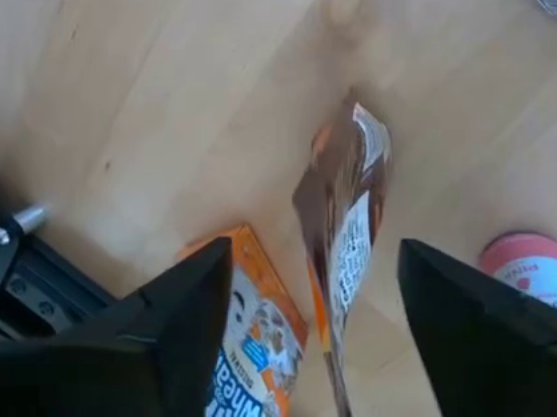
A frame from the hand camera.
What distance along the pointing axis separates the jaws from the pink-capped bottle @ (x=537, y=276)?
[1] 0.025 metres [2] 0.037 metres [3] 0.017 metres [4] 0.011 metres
[2]
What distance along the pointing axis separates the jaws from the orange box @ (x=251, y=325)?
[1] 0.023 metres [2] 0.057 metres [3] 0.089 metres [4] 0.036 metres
[2]
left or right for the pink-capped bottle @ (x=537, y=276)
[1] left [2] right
[2]
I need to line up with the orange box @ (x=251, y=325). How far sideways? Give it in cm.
2.0 centimetres left
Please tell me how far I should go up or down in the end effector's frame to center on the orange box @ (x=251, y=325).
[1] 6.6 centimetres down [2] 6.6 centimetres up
[1]
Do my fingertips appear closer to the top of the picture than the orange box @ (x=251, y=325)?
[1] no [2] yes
[2]
